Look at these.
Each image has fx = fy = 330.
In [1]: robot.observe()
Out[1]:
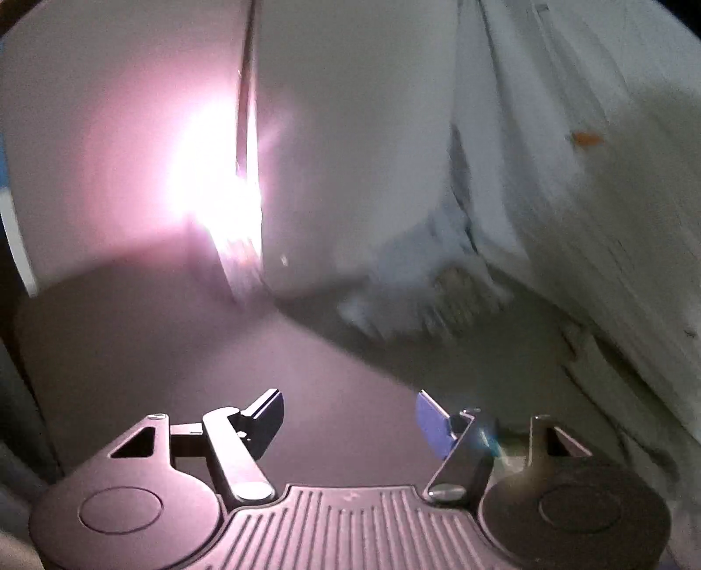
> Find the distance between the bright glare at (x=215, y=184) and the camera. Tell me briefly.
Looks like 36.3 centimeters.
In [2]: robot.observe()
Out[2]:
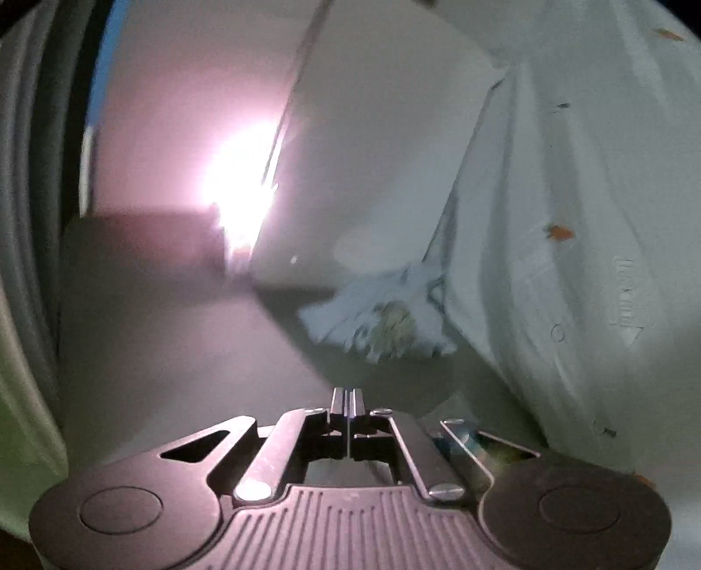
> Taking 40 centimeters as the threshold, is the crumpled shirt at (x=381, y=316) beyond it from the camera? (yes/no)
yes
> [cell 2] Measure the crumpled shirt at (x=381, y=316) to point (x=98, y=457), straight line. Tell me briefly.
Just about 46.8 centimeters.
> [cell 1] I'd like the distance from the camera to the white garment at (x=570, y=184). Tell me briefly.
It's roughly 42.8 centimeters from the lens.
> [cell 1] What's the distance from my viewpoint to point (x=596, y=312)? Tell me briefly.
The camera is 48.8 centimeters from point (x=596, y=312).
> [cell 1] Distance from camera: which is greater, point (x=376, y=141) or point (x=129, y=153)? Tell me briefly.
Point (x=376, y=141), it's more distant.
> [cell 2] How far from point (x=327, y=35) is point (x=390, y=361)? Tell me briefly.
Just about 55.4 centimeters.
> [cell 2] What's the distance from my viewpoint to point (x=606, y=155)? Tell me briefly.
I'd say 39.3 centimeters.
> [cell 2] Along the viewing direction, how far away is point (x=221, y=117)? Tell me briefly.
About 43.0 centimeters from the camera.
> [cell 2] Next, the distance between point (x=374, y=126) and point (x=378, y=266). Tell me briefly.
The distance is about 29.0 centimeters.
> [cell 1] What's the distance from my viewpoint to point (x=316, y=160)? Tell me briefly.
I'd estimate 39.6 centimeters.
